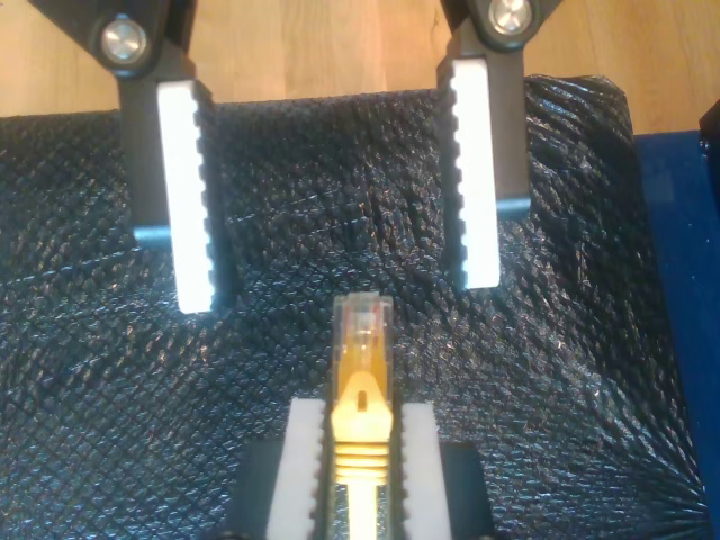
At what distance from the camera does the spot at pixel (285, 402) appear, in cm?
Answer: 43.9 cm.
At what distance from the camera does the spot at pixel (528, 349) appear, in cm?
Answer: 45.4 cm.
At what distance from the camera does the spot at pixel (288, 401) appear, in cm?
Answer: 43.9 cm.
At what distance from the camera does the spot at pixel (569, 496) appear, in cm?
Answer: 43.5 cm.
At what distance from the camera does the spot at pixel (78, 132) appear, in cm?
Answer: 47.0 cm.
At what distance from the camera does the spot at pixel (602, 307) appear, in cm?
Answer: 46.3 cm.
